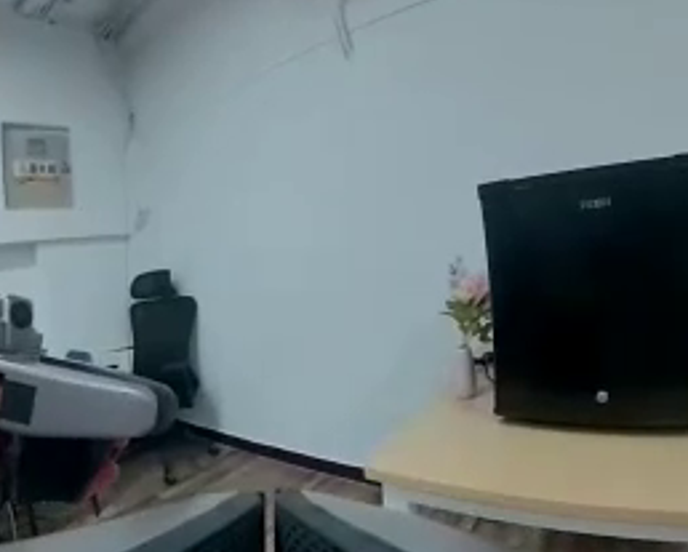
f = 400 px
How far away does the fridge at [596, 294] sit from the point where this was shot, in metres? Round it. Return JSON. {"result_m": 0.7}
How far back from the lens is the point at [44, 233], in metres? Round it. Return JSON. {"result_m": 2.1}
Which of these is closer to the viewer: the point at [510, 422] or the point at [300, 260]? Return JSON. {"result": "point at [510, 422]"}
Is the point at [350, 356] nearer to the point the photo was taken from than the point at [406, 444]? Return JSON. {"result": false}
